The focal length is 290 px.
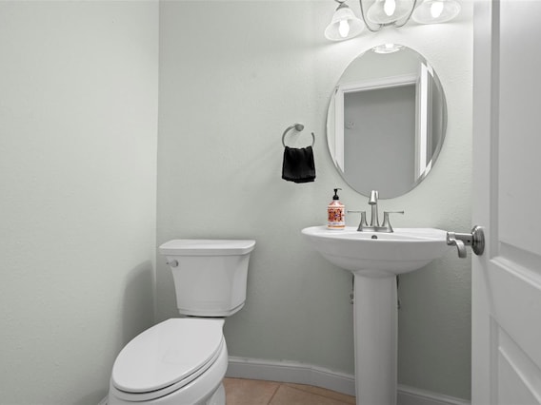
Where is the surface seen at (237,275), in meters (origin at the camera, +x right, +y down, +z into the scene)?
(-0.16, 0.37, 1.45)

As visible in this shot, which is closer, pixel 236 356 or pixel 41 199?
pixel 41 199

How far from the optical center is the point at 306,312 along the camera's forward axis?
1.52 metres

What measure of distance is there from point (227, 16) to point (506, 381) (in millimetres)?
1918

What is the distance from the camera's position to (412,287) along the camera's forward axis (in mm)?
1319

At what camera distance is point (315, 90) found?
151 centimetres

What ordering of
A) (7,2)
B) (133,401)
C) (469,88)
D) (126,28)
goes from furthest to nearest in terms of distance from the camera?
(126,28)
(469,88)
(7,2)
(133,401)

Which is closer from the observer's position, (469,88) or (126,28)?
(469,88)

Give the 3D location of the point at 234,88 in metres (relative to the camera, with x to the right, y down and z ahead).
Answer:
(-0.20, -0.64, 1.63)

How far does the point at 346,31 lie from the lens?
1.39 m

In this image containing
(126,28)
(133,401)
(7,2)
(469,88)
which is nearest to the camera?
(133,401)

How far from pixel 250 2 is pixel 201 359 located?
1.76 meters

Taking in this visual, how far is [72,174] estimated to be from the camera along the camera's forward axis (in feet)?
3.96

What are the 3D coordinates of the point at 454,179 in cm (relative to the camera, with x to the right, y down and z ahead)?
(83, -10, 125)

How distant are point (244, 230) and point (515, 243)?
1.28 meters

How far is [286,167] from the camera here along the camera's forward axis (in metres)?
1.45

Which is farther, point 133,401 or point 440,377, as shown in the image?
point 440,377

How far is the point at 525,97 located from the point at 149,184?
1665 millimetres

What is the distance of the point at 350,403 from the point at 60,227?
4.91ft

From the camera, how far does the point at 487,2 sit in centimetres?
56

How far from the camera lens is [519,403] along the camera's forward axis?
1.44 ft

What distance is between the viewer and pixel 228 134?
164 centimetres

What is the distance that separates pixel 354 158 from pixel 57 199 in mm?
1309
